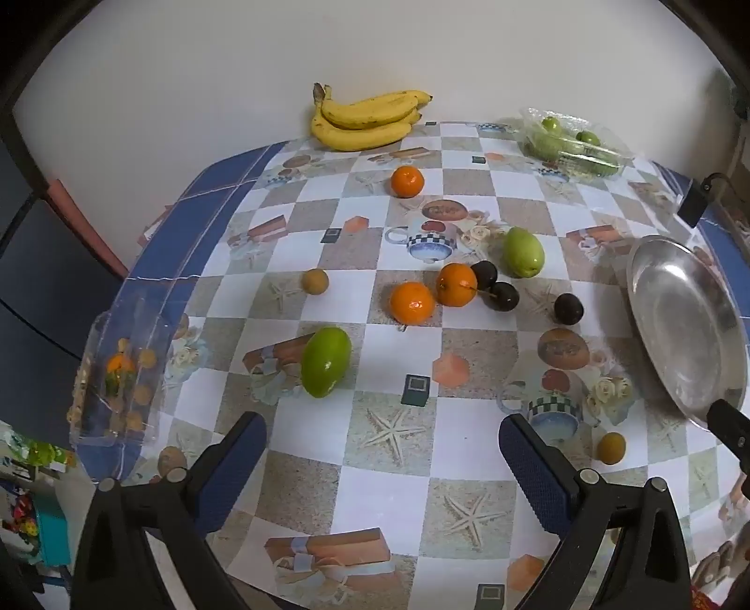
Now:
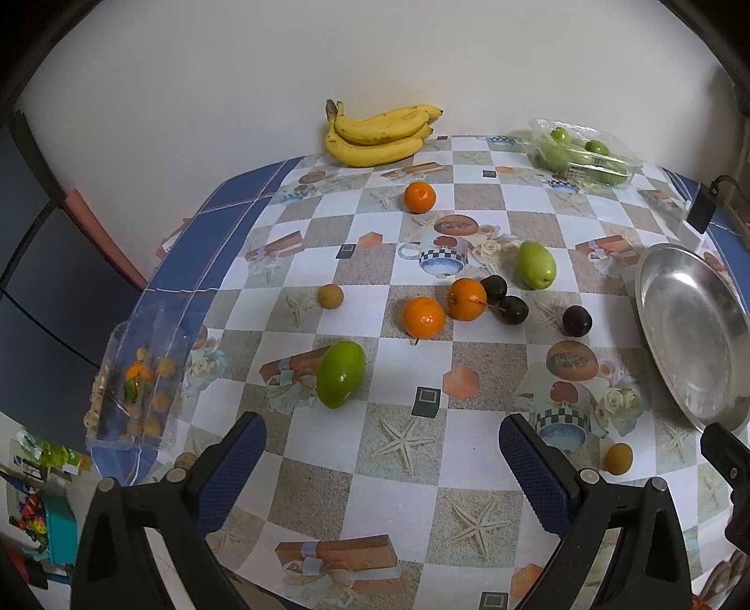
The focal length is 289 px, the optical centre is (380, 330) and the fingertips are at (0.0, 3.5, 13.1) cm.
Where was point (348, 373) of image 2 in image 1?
[333, 361]
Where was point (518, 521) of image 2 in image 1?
[512, 511]
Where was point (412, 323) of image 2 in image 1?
[400, 309]
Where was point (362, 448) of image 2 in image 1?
[350, 439]
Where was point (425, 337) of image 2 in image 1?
[414, 323]
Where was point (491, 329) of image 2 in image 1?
[481, 315]
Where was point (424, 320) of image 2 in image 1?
[413, 306]
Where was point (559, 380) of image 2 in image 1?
[551, 368]
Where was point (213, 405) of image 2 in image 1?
[196, 396]
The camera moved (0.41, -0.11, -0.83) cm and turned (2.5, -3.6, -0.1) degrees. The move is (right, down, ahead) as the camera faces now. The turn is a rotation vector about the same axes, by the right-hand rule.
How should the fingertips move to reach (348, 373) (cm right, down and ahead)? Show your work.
Same point in image 1: (333, 361)
Lens distortion: small
Without the rotation = (333, 361) rotated by (-2.5, 3.6, 0.1) degrees = (351, 373)
Shift in x = 351 - 348 = 3 px, too small to triangulate
Depth ≈ 22.4 cm
Right of the camera = (x - centre x) * depth / focal length = (348 - 380) * 22.4 / 289 = -2.5 cm
Down from the camera = (y - centre y) * depth / focal length = (373 - 330) * 22.4 / 289 = 3.3 cm
Offset = (right, down, depth) - fingertips = (-2.5, 3.3, 22.4) - (0.0, 3.5, 13.1) = (-2.5, -0.2, 9.3) cm
Is that point where the fingertips would close? no
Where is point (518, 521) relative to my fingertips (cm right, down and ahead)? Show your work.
Same point in image 1: (512, 511)
Lens distortion: too large to triangulate
Depth ≈ 15.9 cm
Right of the camera ≈ 10.1 cm
Down from the camera ≈ 14.0 cm
Offset = (right, down, depth) - fingertips = (10.1, 14.0, 15.9) - (0.0, 3.5, 13.1) = (10.1, 10.5, 2.8) cm
Is that point where the fingertips would close? no
